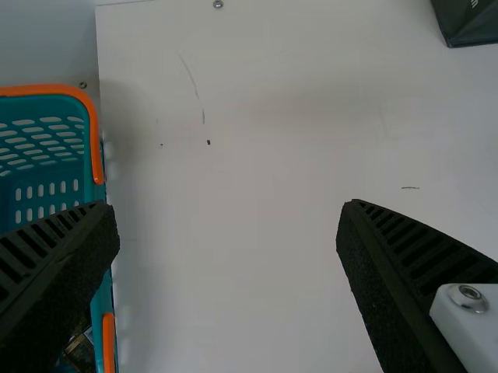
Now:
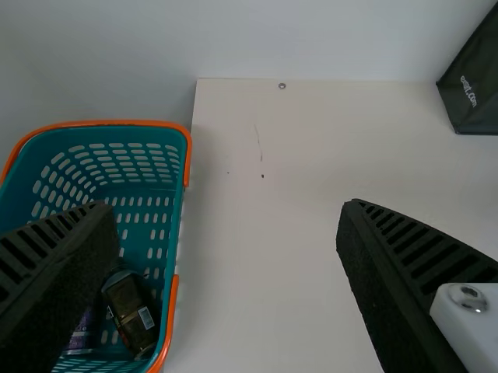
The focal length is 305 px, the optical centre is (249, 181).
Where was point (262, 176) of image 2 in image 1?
[208, 141]
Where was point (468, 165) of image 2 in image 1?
[464, 89]
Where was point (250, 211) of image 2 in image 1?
[198, 193]
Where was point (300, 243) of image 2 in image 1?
[268, 225]
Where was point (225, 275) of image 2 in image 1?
[178, 284]
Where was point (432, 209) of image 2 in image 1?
[423, 154]
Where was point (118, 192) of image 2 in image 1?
[31, 179]
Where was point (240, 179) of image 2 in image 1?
[179, 151]
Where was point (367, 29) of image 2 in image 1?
out of view
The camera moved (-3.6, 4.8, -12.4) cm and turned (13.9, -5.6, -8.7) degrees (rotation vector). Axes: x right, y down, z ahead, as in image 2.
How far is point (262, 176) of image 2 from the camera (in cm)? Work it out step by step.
Same point in image 1: (208, 141)
Lens distortion: small
Corrected for the turn = (208, 141) rotated by (-13.9, 5.6, 8.7) degrees = (239, 212)
Disparity in y = 212 - 176 = 36 px
Pixels from centre = 212 - 181 = 31 px
Depth = (focal length * move down - pixels from centre * move ahead) / disparity = (305 * 4.8 - 31 * (-12.4)) / 36 = (1464 - (-384.4)) / 36 = 1848.4 / 36 = 51.3 cm
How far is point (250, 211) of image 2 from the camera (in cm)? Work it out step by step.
Same point in image 1: (198, 193)
Lens distortion: small
Corrected for the turn = (198, 193) rotated by (-13.9, 5.6, 8.7) degrees = (220, 263)
Disparity in y = 263 - 211 = 52 px
Pixels from centre = 263 - 181 = 82 px
Depth = (focal length * move down - pixels from centre * move ahead) / disparity = (305 * 4.8 - 82 * (-12.4)) / 52 = (1464 - (-1016.8)) / 52 = 2480.8 / 52 = 47.7 cm
